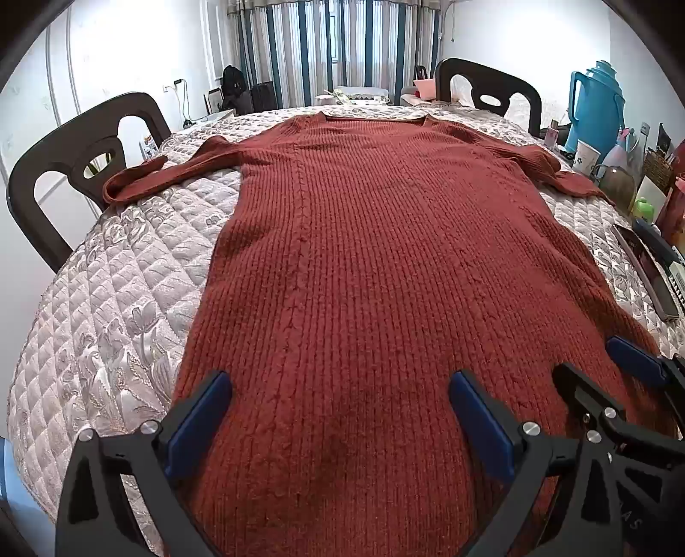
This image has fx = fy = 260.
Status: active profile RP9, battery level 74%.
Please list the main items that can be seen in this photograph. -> Sweater, table, chairs, curtains, blue jug, phone, gripper jaws
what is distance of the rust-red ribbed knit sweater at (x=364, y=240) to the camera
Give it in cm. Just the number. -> 16.2
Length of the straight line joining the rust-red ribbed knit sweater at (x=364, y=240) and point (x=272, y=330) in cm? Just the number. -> 8.1
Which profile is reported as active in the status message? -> The active profile is RP9.
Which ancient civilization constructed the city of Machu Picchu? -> Machu Picchu was constructed by the Inca civilization.
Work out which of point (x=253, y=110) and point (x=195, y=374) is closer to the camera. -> point (x=195, y=374)
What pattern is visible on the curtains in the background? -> The curtains have a pattern of vertical stripes.
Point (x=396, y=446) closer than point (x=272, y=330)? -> Yes.
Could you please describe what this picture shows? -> A knitted garment is spread out on a covered table with dark chairs around it, while robotic gripper jaws appear in the foreground.
